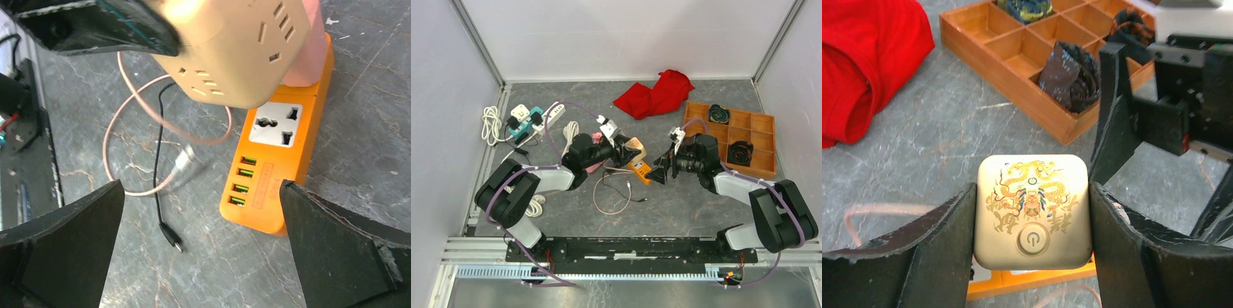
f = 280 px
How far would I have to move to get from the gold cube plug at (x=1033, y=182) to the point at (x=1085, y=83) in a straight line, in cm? about 24.7 cm
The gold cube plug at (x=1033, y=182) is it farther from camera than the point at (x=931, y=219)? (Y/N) Y
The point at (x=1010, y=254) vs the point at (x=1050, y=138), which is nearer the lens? the point at (x=1010, y=254)
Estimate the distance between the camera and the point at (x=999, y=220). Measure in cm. about 13.4 cm
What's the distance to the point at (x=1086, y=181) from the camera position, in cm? about 13.8 cm
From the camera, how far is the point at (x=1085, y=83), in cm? about 35.0 cm
